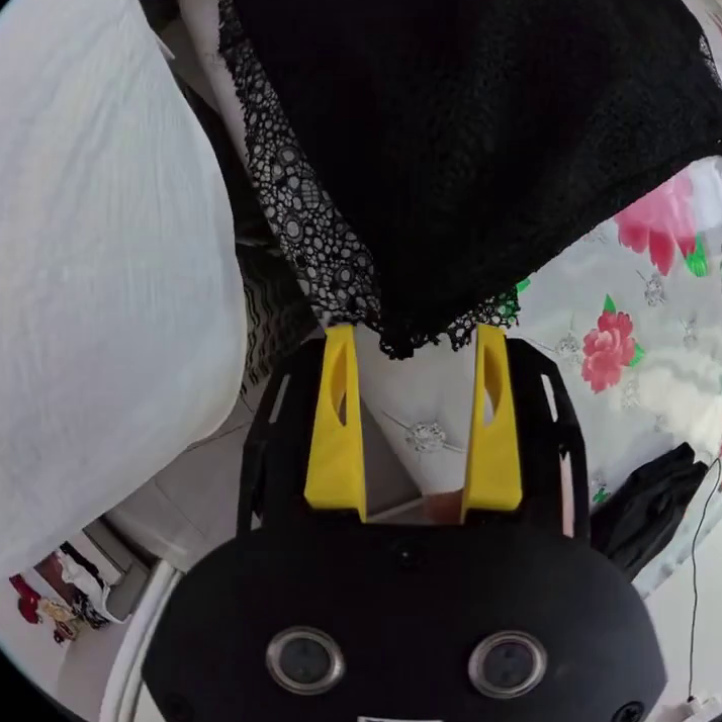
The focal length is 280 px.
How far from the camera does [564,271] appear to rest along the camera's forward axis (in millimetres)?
199

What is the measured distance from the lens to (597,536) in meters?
0.250

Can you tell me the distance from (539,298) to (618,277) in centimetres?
10.7

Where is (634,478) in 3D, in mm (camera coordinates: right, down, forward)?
(397, 190, 276)

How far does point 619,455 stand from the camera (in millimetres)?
264

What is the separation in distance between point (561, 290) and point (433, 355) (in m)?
0.132

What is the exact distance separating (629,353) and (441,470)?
9.63 inches

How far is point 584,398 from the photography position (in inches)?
9.22

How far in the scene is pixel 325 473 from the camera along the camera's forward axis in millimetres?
71

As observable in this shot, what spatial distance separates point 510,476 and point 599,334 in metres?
0.255

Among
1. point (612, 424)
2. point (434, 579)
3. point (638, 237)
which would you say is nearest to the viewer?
point (434, 579)

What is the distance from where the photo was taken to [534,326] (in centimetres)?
21.2

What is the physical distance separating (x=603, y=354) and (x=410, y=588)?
11.81 inches

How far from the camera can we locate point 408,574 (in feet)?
0.144

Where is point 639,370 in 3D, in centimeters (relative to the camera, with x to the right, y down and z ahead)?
(32.0, 1.9, 22.7)

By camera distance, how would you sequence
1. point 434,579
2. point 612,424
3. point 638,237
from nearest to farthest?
point 434,579
point 638,237
point 612,424

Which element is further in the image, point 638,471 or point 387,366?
point 638,471

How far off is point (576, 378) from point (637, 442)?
193 millimetres

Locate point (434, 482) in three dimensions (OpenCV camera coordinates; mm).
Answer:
(70, 123, 265)

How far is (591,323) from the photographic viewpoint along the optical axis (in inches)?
8.35

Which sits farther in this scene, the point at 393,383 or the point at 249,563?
the point at 393,383

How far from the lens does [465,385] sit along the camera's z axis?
0.748ft
